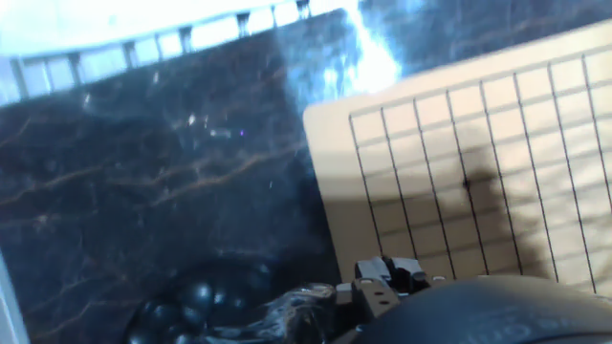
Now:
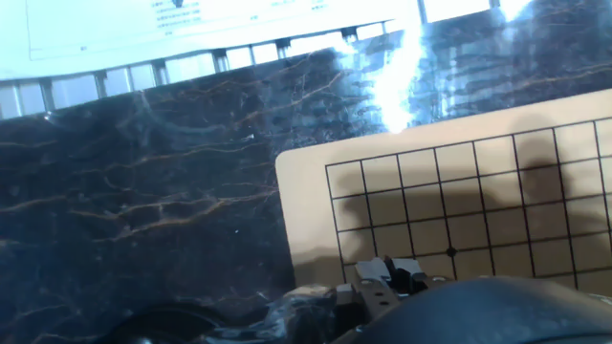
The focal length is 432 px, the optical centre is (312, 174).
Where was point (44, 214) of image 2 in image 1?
[82, 186]
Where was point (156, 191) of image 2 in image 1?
[191, 154]
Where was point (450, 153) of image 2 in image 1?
[461, 95]
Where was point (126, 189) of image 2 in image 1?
[162, 155]
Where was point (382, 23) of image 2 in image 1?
out of view
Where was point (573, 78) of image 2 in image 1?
[563, 20]
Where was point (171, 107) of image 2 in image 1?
[199, 74]
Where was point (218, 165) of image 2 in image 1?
[248, 125]
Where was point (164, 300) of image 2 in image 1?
[208, 255]
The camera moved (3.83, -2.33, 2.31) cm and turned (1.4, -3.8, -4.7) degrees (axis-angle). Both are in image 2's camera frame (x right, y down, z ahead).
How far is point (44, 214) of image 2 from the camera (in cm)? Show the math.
Match in image 1: (82, 186)
Lens distortion: small
With the camera's turn undone = (82, 186) rotated by (-1.4, 3.8, 4.7) degrees = (117, 179)
Parallax in x = 117 - 44 = 73 px
Pixels from centre = 117 - 312 = -195 px
Depth = (focal length · move right - pixels from centre · move ahead) / parallax = (432 · 3.83 - (-195) · 2.31) / 73 = (1654.56 - (-450.45)) / 73 = 2105.01 / 73 = 28.8 cm
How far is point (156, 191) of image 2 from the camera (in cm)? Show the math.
Match in image 1: (191, 154)
Lens distortion: small
With the camera's turn undone = (191, 154) rotated by (-1.4, 3.8, 4.7) degrees = (223, 156)
Parallax in x = 223 - 156 = 67 px
Pixels from centre = 223 - 312 = -89 px
Depth = (focal length · move right - pixels from centre · move ahead) / parallax = (432 · 3.83 - (-89) · 2.31) / 67 = (1654.56 - (-205.59)) / 67 = 1860.15 / 67 = 27.8 cm
